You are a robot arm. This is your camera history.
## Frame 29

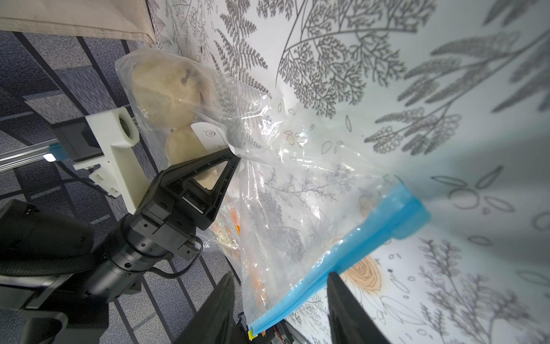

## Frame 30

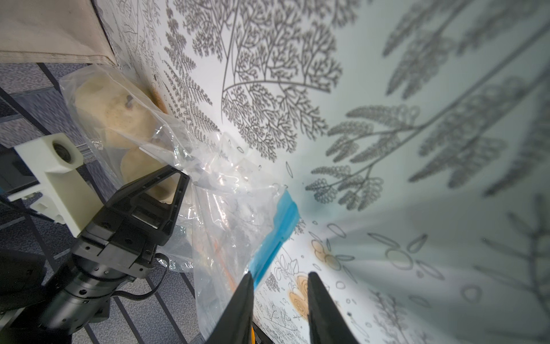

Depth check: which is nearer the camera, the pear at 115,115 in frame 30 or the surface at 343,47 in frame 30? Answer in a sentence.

For the pear at 115,115 in frame 30 versus the surface at 343,47 in frame 30, closer to the camera is the surface at 343,47 in frame 30.

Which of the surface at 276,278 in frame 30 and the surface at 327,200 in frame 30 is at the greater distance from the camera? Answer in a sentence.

Between the surface at 276,278 in frame 30 and the surface at 327,200 in frame 30, the object deeper in the scene is the surface at 276,278 in frame 30.

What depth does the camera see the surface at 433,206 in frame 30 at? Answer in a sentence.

The surface at 433,206 in frame 30 lies at roughly 0.050 m from the camera.

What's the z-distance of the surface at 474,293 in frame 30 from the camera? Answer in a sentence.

As far as I can tell, the surface at 474,293 in frame 30 is 0.051 m from the camera.

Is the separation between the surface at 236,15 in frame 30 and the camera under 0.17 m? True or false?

true

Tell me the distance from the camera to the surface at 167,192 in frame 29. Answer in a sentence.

The surface at 167,192 in frame 29 sits 0.190 m from the camera.

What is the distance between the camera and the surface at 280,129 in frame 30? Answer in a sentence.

The surface at 280,129 in frame 30 has a depth from the camera of 0.082 m.

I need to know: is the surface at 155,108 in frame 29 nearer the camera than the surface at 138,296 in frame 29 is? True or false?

true

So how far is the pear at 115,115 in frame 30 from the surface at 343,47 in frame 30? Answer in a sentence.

The segment joining the pear at 115,115 in frame 30 and the surface at 343,47 in frame 30 has a length of 0.234 m.

